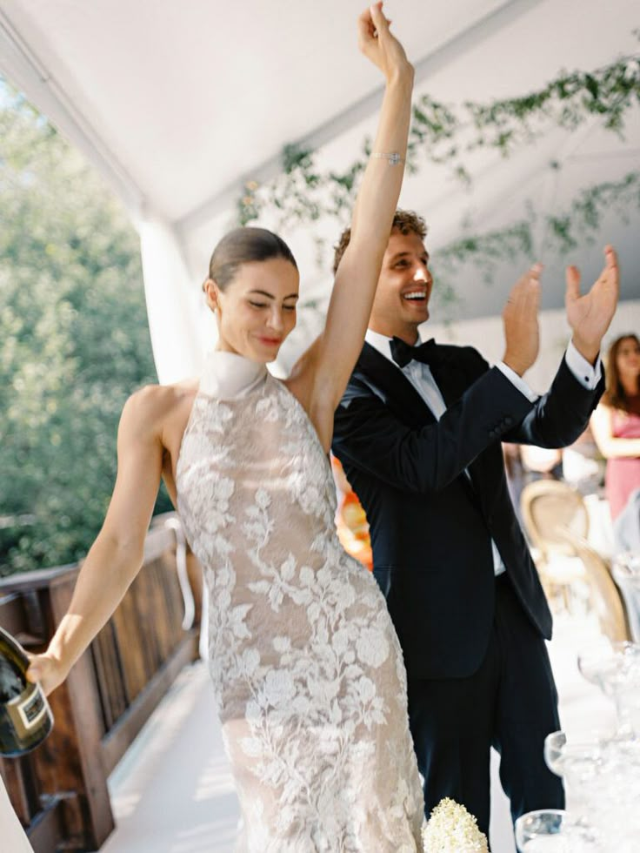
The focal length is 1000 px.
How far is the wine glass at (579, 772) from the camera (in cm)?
120.5
